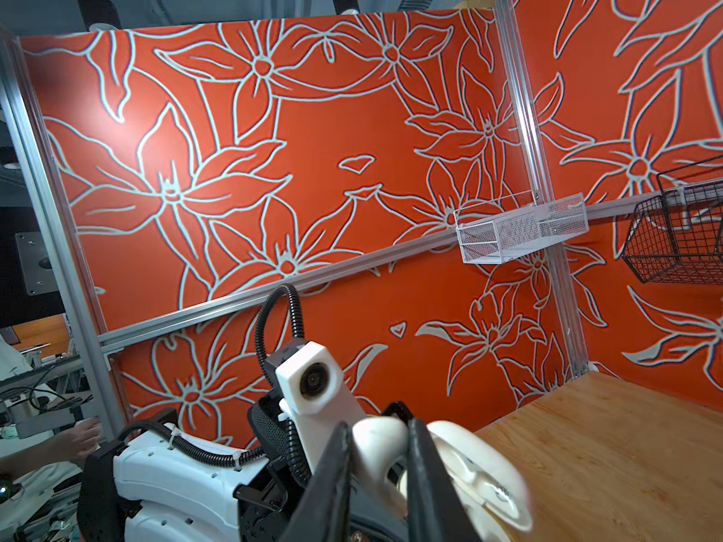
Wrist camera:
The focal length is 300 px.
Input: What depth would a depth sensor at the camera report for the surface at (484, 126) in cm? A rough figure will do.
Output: 77cm.
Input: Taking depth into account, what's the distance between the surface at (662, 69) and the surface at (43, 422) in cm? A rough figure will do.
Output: 134cm.
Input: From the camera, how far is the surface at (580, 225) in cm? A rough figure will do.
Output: 65cm.
